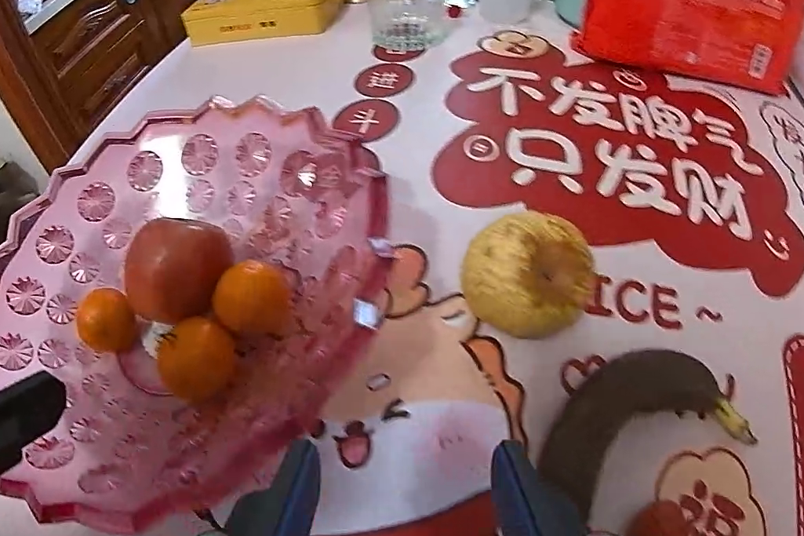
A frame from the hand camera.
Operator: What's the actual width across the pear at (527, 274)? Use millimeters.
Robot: 69 millimeters
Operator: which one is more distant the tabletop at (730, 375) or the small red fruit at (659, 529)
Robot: The tabletop
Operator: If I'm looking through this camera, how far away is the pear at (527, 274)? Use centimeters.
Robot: 22.4 centimeters
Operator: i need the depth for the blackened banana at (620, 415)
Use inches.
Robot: 8.4 inches
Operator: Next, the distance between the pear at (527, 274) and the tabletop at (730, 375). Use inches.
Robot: 6.1 inches
